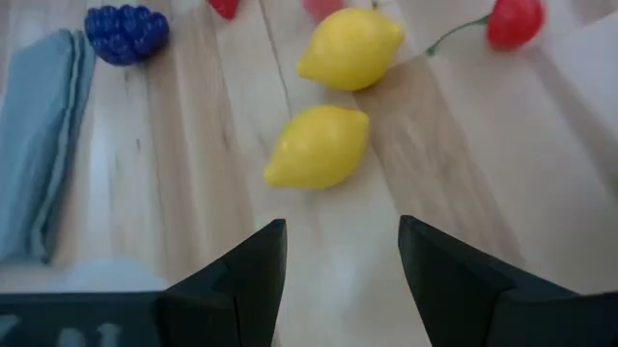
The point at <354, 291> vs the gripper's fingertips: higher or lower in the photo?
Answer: lower
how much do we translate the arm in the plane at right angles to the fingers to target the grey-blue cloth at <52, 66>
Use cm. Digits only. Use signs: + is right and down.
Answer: [-28.0, -5.4]
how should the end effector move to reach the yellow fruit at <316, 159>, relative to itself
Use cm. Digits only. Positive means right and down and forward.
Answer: [-0.8, -1.0, +5.1]
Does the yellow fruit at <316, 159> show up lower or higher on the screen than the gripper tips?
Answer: higher
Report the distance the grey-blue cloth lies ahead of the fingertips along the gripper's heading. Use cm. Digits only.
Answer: 24.3
